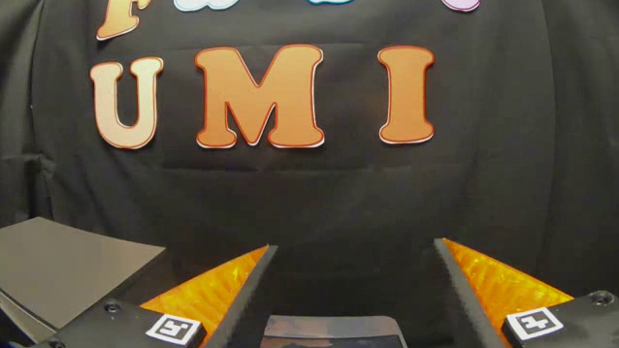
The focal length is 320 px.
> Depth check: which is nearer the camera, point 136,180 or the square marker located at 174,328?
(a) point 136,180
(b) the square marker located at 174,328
(b) the square marker located at 174,328
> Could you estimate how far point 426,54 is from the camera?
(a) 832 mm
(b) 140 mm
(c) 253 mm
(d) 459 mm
(a) 832 mm
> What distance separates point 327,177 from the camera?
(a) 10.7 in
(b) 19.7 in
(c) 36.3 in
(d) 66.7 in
(c) 36.3 in
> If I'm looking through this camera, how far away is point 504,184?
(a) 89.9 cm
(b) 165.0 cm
(a) 89.9 cm
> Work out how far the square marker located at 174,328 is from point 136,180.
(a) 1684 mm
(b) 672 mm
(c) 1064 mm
(c) 1064 mm
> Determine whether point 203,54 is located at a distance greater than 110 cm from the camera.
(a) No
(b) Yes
(a) No
